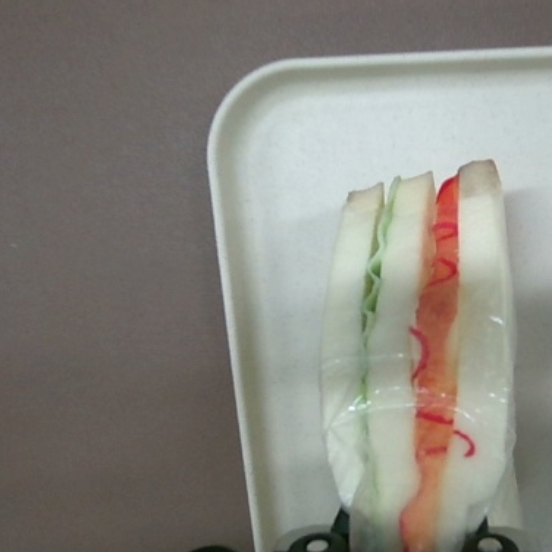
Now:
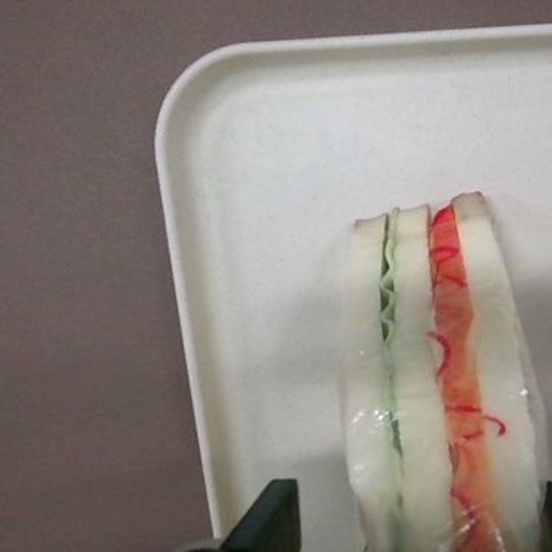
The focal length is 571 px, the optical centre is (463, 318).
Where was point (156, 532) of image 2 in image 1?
[194, 517]
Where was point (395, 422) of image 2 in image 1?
moved
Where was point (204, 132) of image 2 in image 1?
[252, 141]
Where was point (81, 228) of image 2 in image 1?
[132, 228]
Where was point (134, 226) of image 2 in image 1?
[182, 228]
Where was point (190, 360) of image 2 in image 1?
[233, 354]
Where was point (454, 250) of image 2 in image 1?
moved
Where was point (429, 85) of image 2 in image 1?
[463, 100]
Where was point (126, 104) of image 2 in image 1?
[178, 114]
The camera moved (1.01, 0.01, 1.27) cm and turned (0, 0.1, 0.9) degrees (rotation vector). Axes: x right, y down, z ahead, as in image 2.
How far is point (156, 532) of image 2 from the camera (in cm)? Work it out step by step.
In image 1: (194, 517)
Lens distortion: small
With the camera's turn undone = (194, 517) rotated by (0, -0.1, -0.9) degrees = (196, 521)
Shift in x = 196 - 156 = 40 px
Pixels from centre = 196 - 463 = -267 px
Depth = (focal length × move right - pixels from centre × move ahead) / shift = (571 × 1.01 - (-267) × 1.27) / 40 = (576.71 - (-339.09)) / 40 = 915.8 / 40 = 22.9 cm
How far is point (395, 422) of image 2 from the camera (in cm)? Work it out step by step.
In image 1: it moved, so can't triangulate
Depth ≈ 14.3 cm
